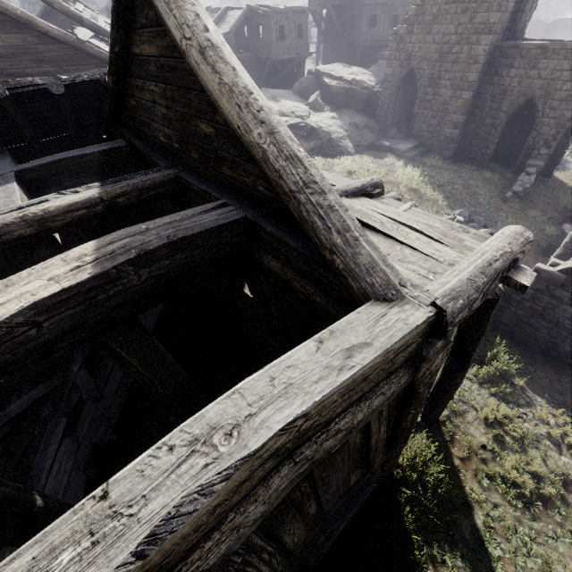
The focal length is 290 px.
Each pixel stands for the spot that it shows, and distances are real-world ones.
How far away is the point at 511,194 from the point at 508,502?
15.0 metres

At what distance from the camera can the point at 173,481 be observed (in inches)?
55.0

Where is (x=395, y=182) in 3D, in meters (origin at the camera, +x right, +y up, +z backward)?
(5.86, 5.53, -15.32)

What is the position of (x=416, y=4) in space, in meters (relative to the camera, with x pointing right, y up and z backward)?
(7.58, 16.39, -16.67)

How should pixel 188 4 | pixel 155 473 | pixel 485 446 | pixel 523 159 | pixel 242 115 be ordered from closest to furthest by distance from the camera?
pixel 155 473
pixel 242 115
pixel 188 4
pixel 485 446
pixel 523 159

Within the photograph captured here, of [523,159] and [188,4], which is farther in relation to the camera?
[523,159]

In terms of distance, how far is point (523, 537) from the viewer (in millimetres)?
5738

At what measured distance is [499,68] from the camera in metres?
16.2

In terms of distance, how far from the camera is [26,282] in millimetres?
2670

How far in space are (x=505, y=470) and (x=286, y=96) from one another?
23842 mm

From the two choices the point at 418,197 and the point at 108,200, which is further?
the point at 418,197

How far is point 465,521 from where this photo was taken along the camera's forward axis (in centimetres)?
593

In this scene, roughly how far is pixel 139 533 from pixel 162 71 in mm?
5021

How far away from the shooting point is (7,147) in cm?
658

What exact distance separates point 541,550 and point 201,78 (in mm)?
9783

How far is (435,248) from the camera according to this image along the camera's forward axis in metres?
3.33

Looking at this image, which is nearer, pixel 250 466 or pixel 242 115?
pixel 250 466

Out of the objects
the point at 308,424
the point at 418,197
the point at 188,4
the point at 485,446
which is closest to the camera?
the point at 308,424

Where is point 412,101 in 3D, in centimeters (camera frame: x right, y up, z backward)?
(1017, 1484, -2300)

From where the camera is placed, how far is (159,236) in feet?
10.1

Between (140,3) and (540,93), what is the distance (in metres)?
20.8

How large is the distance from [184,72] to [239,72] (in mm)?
1127

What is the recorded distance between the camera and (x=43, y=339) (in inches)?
104
